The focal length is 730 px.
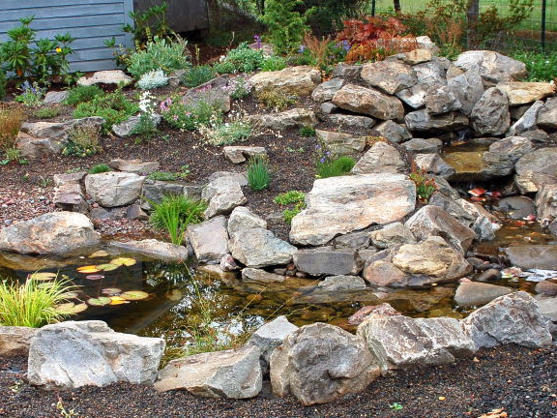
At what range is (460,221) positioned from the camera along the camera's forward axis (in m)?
8.39

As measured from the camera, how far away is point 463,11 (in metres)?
14.0

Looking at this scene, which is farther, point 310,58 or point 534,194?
point 310,58

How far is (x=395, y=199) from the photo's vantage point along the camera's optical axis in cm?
829

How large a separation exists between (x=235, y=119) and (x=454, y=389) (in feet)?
22.3

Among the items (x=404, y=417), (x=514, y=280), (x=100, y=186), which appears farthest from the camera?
(x=100, y=186)

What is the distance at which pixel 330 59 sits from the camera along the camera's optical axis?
479 inches

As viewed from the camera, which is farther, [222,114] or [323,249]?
[222,114]

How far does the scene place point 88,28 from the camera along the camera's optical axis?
549 inches

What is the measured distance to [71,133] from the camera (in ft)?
33.8

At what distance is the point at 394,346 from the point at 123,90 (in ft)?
28.9

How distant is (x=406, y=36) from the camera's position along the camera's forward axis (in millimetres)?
12270

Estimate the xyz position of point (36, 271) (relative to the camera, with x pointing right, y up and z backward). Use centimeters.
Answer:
(-254, -65, -770)

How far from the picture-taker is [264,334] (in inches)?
213

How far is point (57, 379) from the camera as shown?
459cm

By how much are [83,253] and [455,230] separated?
13.5ft

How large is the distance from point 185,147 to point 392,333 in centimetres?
591

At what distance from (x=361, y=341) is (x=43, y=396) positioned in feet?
6.73

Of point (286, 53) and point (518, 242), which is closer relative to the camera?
point (518, 242)

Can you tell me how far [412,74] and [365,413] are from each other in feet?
25.7

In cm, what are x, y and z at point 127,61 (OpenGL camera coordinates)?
(-271, 264, -1315)

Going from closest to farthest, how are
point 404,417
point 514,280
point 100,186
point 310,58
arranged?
point 404,417, point 514,280, point 100,186, point 310,58

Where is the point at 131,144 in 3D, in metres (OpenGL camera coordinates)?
(-2.09, 0.91, -10.40)
